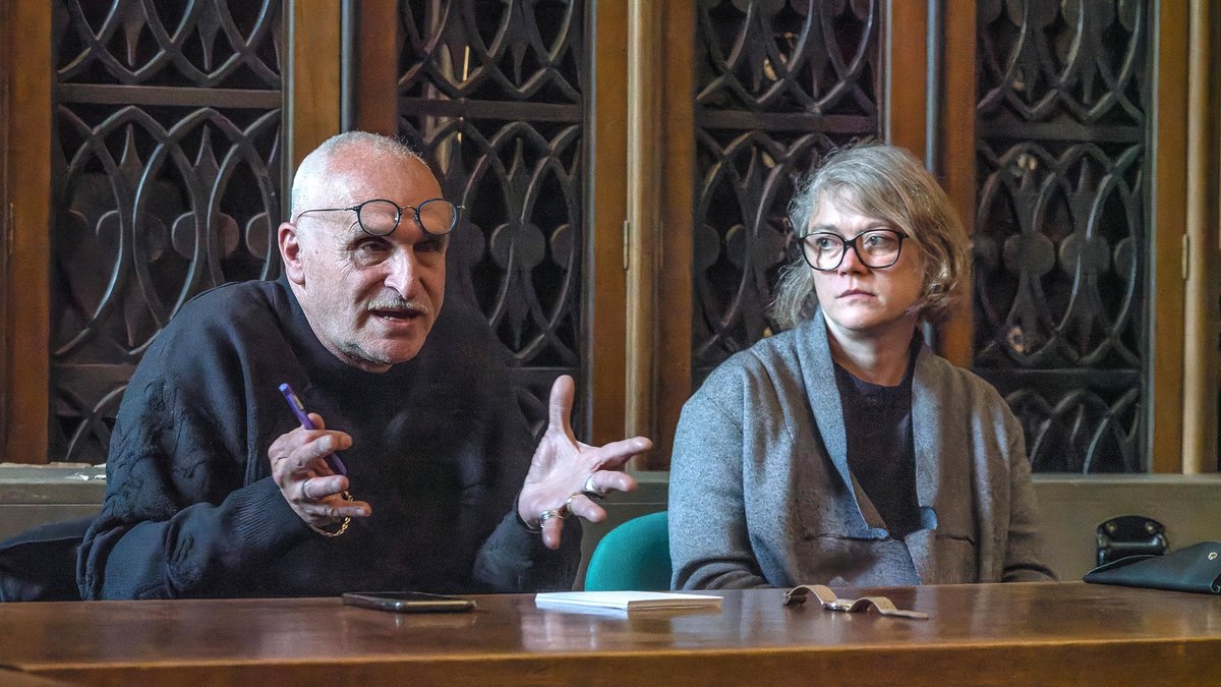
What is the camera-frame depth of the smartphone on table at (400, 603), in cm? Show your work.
Edges: (341, 602), (475, 602)
Physical size across the line of sight ≈ 13.7 cm
Size in the image = 475 − 341 = 134 px
Focal length ≈ 4200 px
Distance from the camera = focal length × physical size / size in the image = 4200 × 13.7 / 134 = 429.4 cm
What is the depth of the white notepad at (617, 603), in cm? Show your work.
Edges: (535, 600), (722, 600)
Physical size across the line of sight ≈ 19.4 cm
Size in the image = 722 − 535 = 187 px
Distance from the camera = focal length × physical size / size in the image = 4200 × 19.4 / 187 = 435.7 cm
